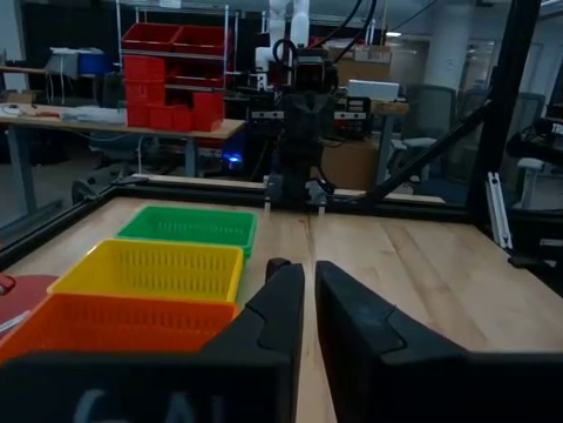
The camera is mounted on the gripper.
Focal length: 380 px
| distance camera to the spot at (344, 253) | 58.4cm |
| distance camera to the spot at (190, 334) | 30.8cm |
| distance camera to the spot at (442, 65) | 354.4cm |
| distance camera to the spot at (8, 72) | 302.6cm |
| distance camera to the spot at (332, 86) | 59.0cm |
| distance camera to the spot at (279, 206) | 76.1cm |
| the spot at (138, 235) observed depth | 49.7cm |
| dist the spot at (138, 235) to the spot at (442, 65) | 375.6cm |
